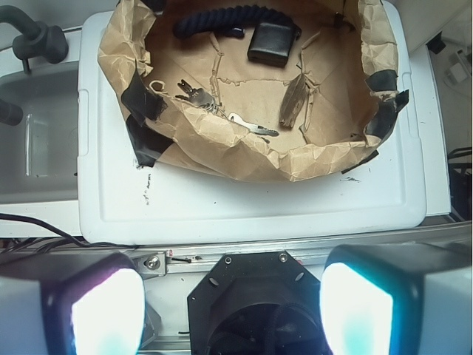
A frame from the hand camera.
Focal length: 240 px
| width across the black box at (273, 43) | 4 centimeters. |
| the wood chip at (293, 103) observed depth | 28 centimeters. |
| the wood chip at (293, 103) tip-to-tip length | 7 centimeters. |
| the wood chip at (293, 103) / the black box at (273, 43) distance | 7 centimeters. |
